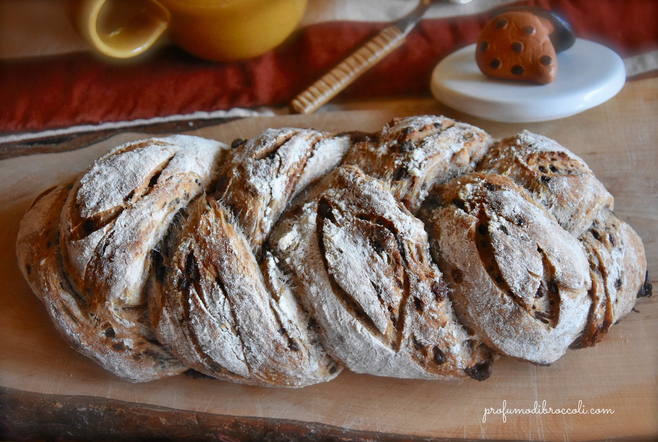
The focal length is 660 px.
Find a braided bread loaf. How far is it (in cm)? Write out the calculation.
Pixel: (330, 254)
Edges: (21, 258), (643, 249)
Apparent size = √((643 − 21)² + (258 − 249)²) = 622 px
Real size ≈ 31.2 cm
Depth = focal length × real size ÷ apparent size = 660 × 31.2 ÷ 622 = 33.1 cm
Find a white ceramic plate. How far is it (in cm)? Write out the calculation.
Pixel: (527, 98)
Edges: (432, 92), (624, 79)
Apparent size = √((624 − 432)² + (92 − 79)²) = 192 px
Real size ≈ 12.6 cm
Depth = focal length × real size ÷ apparent size = 660 × 12.6 ÷ 192 = 43.3 cm
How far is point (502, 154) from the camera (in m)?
0.351
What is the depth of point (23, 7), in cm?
53.0
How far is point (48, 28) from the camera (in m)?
0.513
